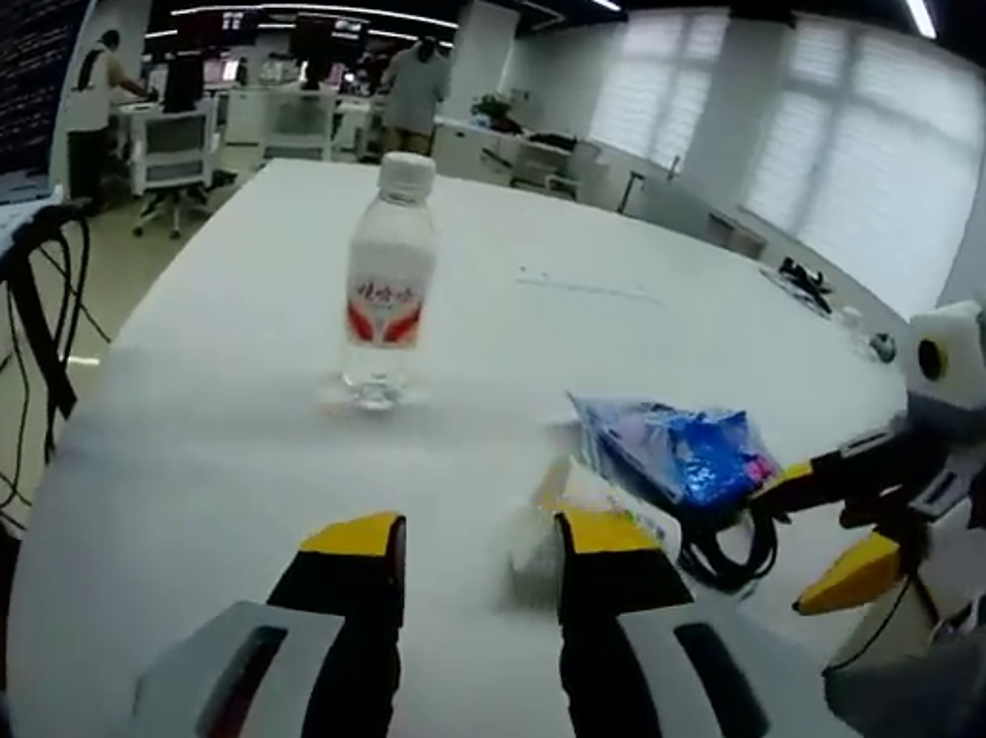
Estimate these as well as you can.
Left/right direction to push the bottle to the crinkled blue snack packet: right.
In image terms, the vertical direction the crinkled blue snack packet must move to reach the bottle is up.
